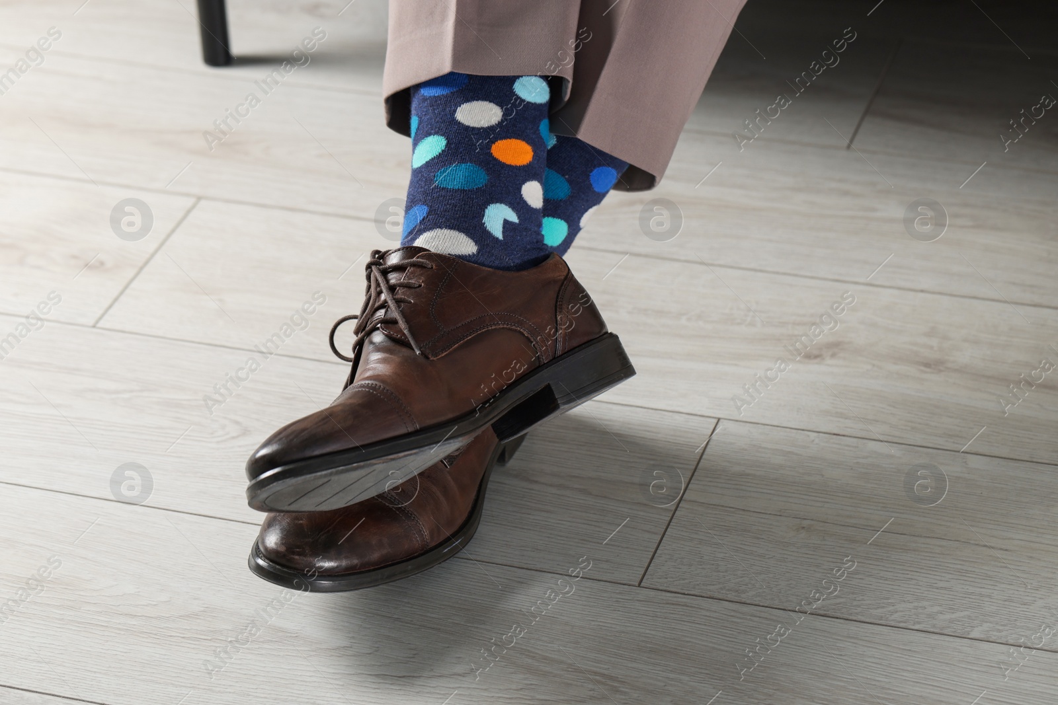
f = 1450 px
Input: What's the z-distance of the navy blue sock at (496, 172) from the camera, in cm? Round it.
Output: 102 cm
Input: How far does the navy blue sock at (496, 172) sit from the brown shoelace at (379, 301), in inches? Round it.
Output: 5 in
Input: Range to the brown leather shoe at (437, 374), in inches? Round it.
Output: 38 in
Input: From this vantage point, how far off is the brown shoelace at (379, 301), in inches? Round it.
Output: 39 in
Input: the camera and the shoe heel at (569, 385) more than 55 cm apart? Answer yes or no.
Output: Yes
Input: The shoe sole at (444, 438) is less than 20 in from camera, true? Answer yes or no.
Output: No
